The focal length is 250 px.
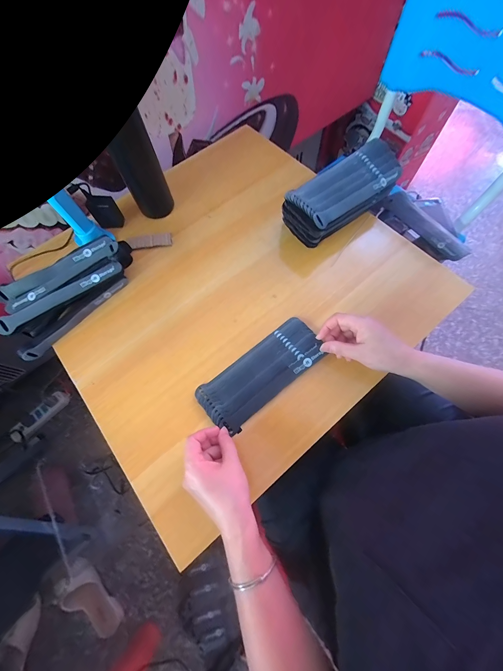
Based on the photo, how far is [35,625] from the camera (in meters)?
0.682

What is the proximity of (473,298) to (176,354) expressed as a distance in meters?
1.284

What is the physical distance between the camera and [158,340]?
0.422m

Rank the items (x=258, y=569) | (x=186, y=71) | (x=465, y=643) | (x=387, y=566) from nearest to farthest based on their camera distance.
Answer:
(x=465, y=643)
(x=387, y=566)
(x=258, y=569)
(x=186, y=71)

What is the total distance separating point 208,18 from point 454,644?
36.84 inches

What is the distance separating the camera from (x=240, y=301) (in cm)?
43.3

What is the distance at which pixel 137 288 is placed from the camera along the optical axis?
0.471m

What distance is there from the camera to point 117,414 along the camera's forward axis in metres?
0.381

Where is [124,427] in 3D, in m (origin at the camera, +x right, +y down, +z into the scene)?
(-0.188, 0.136, 0.375)

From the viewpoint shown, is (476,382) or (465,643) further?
(476,382)

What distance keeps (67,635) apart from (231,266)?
1016 mm

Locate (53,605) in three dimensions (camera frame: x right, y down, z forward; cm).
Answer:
(-51.3, 69.9, 66.0)

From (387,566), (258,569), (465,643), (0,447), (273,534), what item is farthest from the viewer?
(0,447)

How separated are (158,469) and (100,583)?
2.157 feet

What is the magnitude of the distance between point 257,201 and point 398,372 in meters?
0.439

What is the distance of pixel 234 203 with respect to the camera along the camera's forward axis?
553 millimetres

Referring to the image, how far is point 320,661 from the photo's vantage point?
9.45 inches

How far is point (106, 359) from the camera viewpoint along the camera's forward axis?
0.418 metres

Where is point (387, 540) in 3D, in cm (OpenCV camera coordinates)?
(9.4, 14.2, 17.8)

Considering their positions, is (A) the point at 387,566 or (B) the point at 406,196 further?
(B) the point at 406,196

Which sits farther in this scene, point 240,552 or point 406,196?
point 406,196

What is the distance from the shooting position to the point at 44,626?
668 mm

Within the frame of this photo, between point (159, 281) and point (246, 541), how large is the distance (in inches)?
16.16
